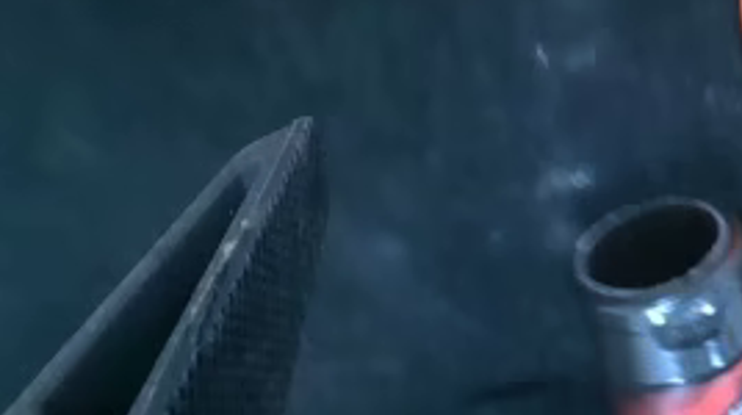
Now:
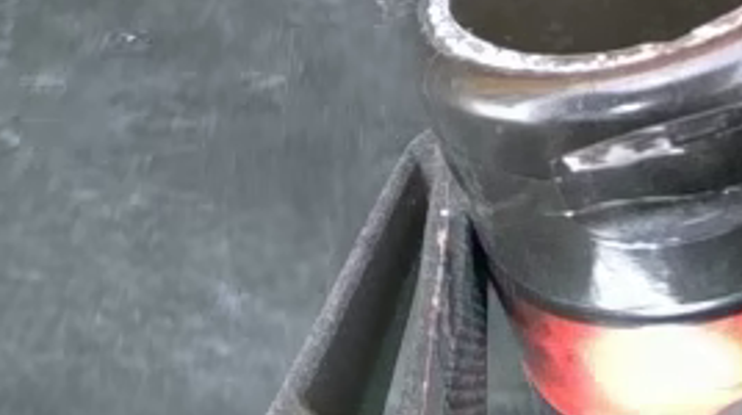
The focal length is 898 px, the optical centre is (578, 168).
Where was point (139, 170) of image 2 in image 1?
out of view
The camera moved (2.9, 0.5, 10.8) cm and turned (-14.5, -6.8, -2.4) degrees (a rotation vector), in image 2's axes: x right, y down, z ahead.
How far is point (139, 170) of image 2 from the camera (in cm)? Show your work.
In image 1: out of view, so can't triangulate
Depth ≈ 15.2 cm
